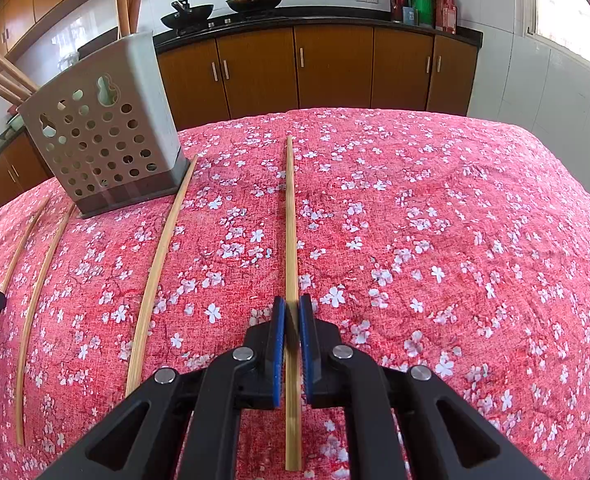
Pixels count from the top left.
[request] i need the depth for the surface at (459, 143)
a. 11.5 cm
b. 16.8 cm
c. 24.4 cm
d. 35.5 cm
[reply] c. 24.4 cm
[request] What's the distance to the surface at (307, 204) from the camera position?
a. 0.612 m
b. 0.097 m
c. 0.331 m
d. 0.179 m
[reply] d. 0.179 m
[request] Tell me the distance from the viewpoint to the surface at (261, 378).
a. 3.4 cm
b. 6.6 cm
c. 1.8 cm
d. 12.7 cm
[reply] b. 6.6 cm
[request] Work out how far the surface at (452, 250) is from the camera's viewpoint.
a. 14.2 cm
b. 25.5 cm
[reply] a. 14.2 cm
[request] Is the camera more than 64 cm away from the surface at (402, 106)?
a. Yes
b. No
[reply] a. Yes
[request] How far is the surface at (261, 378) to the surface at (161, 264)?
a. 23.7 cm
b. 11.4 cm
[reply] b. 11.4 cm
